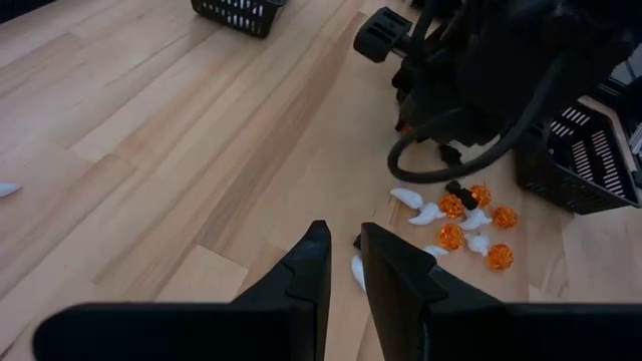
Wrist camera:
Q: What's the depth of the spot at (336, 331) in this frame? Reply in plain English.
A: Approximately 23 cm.
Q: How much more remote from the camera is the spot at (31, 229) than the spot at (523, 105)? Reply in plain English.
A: The gap is 3 cm.
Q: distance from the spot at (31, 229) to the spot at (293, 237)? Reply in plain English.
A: Best guess: 17 cm.
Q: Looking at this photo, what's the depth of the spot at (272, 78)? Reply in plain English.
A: I'd estimate 35 cm.
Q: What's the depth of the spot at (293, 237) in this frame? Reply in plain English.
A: Around 25 cm.
